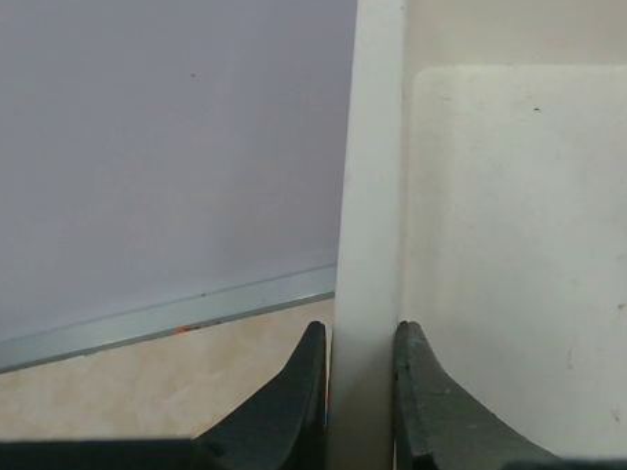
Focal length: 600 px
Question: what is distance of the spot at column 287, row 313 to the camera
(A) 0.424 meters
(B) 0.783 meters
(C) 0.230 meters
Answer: A

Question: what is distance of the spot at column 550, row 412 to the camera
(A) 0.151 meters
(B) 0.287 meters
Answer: A

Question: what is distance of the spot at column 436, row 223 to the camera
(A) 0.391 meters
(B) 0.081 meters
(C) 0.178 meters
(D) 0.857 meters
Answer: C

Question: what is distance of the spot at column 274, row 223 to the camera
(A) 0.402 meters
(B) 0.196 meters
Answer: A

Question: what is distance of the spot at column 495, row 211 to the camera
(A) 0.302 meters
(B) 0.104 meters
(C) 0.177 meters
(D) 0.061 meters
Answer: C

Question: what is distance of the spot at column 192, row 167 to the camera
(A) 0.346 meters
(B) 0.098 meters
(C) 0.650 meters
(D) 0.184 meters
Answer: A

